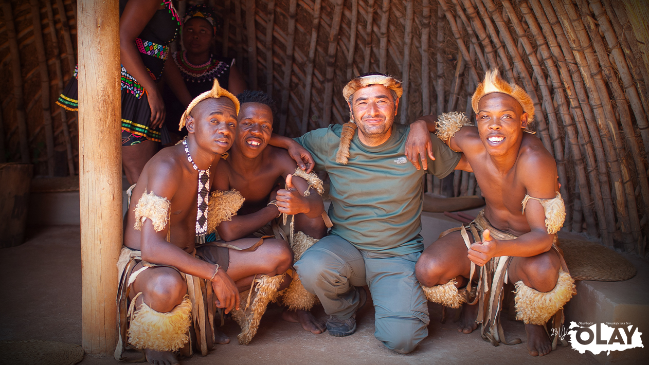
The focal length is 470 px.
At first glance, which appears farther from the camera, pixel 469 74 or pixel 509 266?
pixel 469 74

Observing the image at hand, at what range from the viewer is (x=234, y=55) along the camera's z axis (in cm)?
445

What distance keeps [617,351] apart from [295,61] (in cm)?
339

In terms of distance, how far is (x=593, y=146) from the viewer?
2.87m

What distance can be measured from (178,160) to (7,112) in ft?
11.2

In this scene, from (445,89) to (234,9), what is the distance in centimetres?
204

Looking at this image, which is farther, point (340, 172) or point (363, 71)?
point (363, 71)

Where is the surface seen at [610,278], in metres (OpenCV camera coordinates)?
(1.42, 0.48, 2.35)

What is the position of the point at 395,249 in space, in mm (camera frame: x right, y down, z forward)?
(380, 360, 2544)

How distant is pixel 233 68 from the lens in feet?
12.2

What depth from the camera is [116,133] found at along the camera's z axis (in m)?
2.10

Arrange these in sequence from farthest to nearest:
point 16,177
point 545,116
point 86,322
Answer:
point 16,177, point 545,116, point 86,322

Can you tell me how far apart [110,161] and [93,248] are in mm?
387

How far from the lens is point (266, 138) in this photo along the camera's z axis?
8.26ft

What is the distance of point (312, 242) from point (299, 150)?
522 millimetres

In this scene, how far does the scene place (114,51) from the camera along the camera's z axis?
6.79ft

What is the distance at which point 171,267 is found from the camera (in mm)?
2062

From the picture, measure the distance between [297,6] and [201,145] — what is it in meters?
2.37

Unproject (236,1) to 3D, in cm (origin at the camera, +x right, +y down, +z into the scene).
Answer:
(-78, -160, 419)

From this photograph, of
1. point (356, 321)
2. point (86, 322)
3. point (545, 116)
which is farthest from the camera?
point (545, 116)

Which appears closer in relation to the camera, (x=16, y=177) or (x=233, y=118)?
(x=233, y=118)

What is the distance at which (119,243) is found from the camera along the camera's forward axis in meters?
2.14

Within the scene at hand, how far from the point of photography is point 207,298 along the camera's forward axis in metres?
2.25
